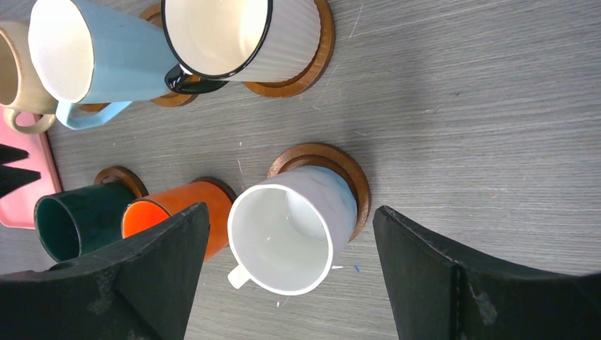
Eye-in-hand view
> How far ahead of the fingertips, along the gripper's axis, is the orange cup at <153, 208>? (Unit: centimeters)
Roughly 7.5 centimeters.
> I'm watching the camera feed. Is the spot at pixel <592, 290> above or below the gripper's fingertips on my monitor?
In the photo, the spot at pixel <592, 290> is below the gripper's fingertips.
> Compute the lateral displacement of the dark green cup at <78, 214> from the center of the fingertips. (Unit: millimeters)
Close to 245 millimeters to the left.
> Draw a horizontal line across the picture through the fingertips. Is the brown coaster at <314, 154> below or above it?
The brown coaster at <314, 154> appears above the fingertips in the picture.
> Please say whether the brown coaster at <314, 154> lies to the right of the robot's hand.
yep
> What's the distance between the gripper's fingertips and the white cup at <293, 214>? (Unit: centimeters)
The gap is 16.5 centimeters.
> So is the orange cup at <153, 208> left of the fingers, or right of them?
Left, no doubt.
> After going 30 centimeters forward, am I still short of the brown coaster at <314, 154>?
nope
